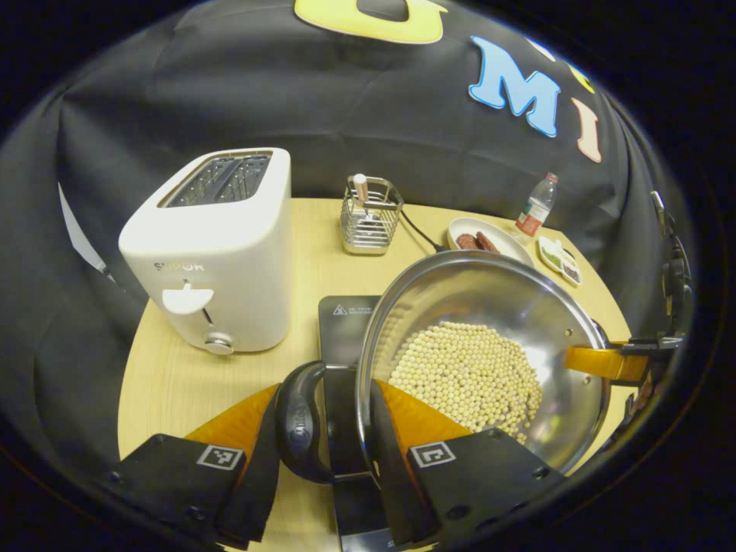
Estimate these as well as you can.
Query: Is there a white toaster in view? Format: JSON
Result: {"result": true}
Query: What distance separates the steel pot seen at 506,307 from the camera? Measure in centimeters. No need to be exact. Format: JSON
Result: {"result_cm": 25}
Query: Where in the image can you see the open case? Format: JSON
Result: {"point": null}
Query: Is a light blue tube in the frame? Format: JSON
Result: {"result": false}
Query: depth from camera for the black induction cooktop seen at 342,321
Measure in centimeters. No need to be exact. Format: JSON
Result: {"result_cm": 23}
